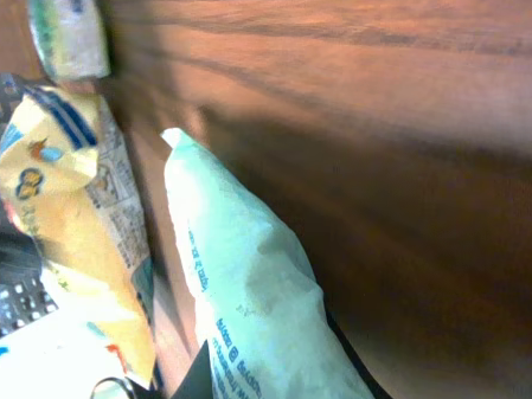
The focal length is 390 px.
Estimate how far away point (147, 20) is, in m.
0.157
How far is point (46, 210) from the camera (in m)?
0.212
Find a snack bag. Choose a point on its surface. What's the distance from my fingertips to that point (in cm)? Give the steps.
Where the fingertips would meet: pixel (262, 341), depth ≈ 9.5 cm
Snack bag: pixel (65, 182), depth ≈ 21.4 cm
Ahead = object depth − fingertip depth = 21.4 − 9.5 = 11.9 cm
Right of the fingertips ≈ -11.0 cm
Down from the fingertips ≈ -4.5 cm
Total distance = √(ahead² + right² + down²) = √(11.9² + (-11.0)² + (-4.5)²) = 16.8 cm
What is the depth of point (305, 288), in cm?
8.2
